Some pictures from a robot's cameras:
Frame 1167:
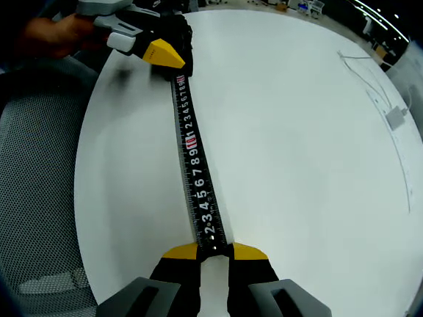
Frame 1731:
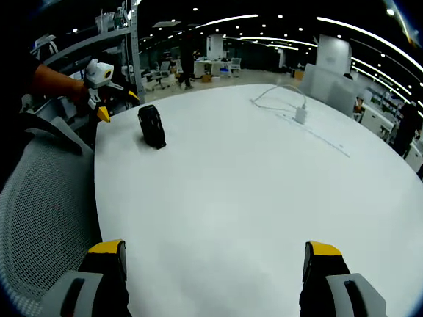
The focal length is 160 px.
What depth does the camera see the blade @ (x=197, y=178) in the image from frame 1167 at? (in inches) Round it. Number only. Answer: 5
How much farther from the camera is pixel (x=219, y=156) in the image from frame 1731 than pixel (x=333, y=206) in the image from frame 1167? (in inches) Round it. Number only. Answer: 7
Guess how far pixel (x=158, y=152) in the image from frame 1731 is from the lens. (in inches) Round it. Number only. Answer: 13
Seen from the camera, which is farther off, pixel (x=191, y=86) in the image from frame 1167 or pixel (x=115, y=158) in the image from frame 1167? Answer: pixel (x=191, y=86) in the image from frame 1167
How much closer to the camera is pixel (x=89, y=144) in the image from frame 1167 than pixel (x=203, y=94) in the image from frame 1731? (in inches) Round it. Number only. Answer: 20
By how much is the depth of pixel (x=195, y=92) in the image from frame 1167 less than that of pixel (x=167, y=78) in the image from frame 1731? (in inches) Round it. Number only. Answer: 165
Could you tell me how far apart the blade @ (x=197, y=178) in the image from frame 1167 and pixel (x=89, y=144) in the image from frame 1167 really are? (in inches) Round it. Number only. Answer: 7
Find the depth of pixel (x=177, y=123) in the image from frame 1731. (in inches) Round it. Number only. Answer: 17
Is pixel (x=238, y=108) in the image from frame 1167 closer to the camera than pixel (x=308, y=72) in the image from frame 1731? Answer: Yep.
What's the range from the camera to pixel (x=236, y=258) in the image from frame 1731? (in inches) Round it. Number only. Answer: 6
